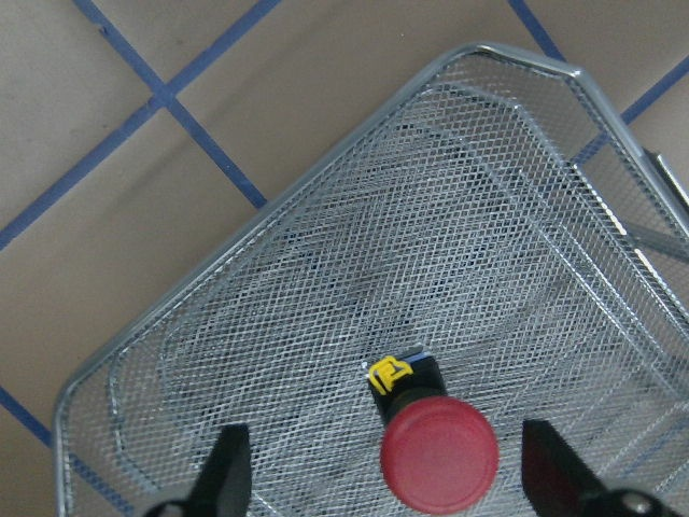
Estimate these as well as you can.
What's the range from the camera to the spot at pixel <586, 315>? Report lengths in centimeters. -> 36.3 cm.
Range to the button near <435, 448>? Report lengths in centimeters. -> 17.2 cm.
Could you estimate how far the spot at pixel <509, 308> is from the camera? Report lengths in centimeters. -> 35.8 cm.
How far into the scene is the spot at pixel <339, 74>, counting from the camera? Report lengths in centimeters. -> 36.0 cm.
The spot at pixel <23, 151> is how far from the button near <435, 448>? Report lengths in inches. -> 13.4 in.
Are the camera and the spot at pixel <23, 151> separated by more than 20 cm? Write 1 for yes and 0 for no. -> 1
